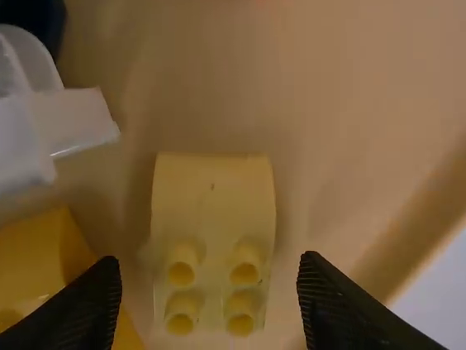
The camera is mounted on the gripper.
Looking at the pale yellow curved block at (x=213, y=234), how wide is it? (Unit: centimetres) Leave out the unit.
3.3

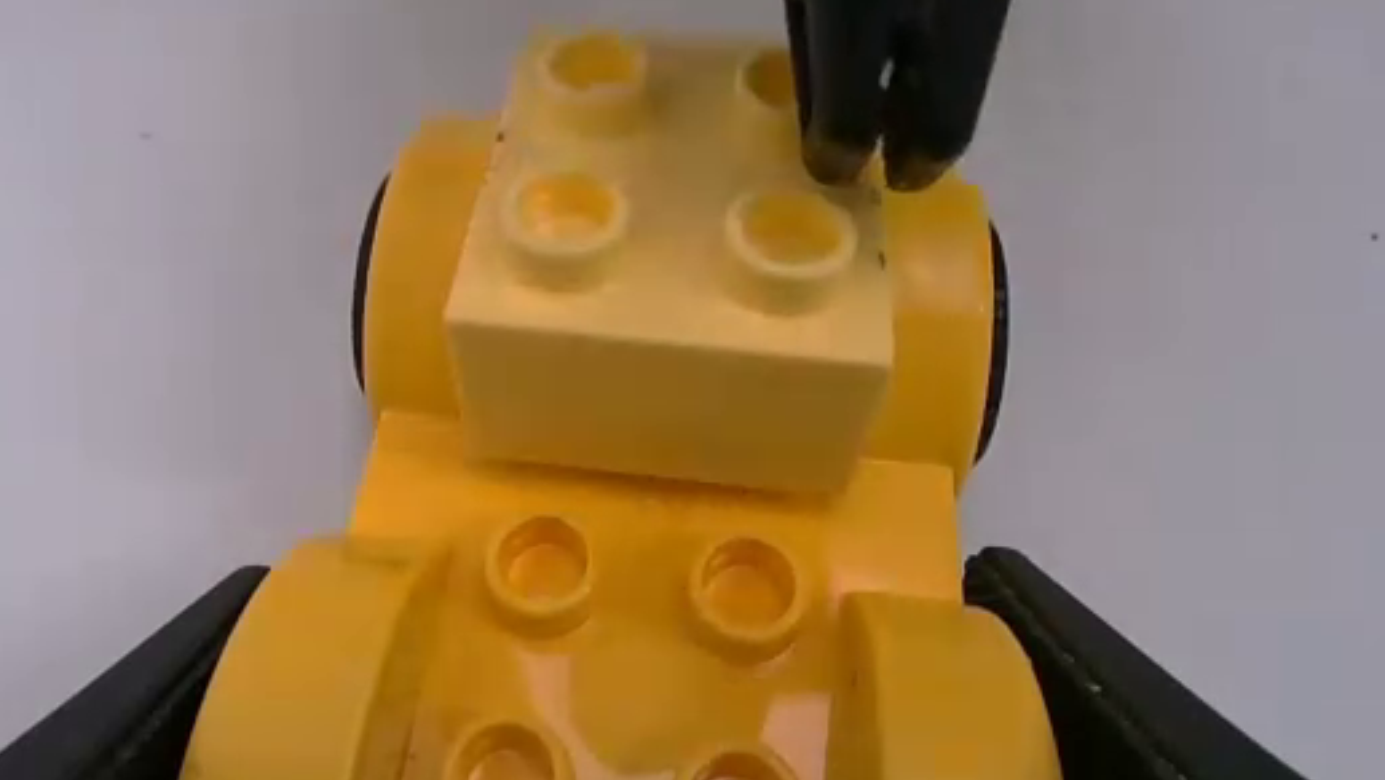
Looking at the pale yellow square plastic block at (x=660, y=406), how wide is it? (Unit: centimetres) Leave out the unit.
3.3

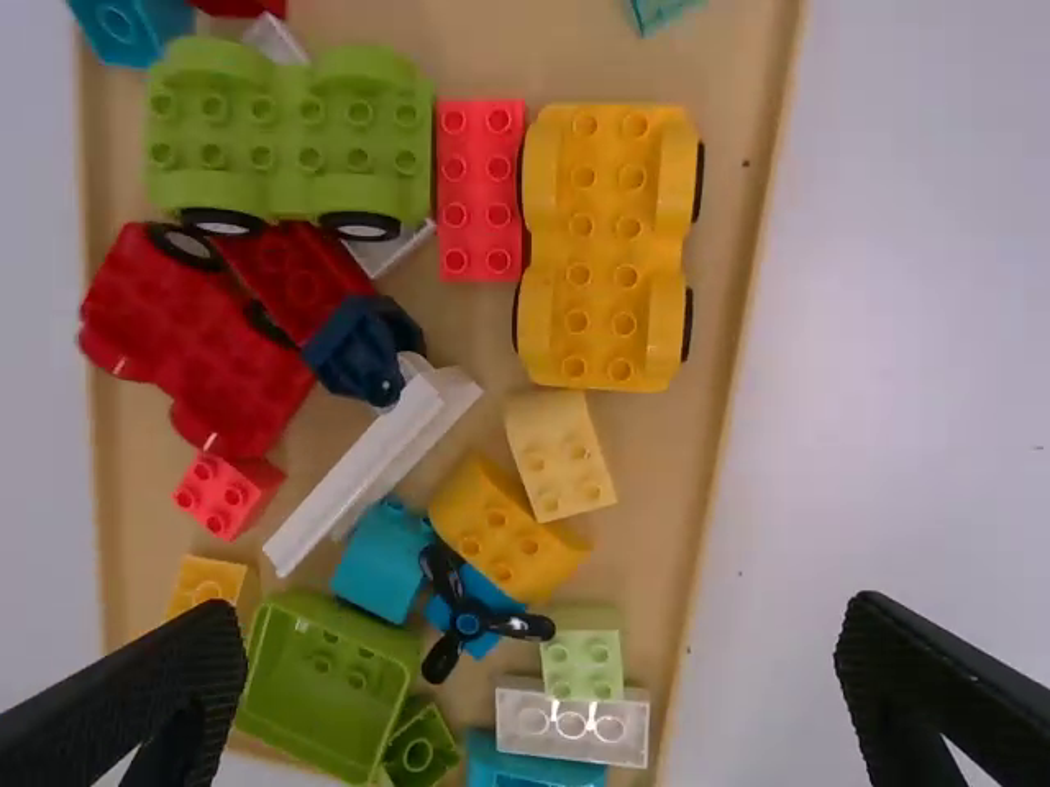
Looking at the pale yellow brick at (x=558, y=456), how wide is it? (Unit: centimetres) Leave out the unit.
3.3

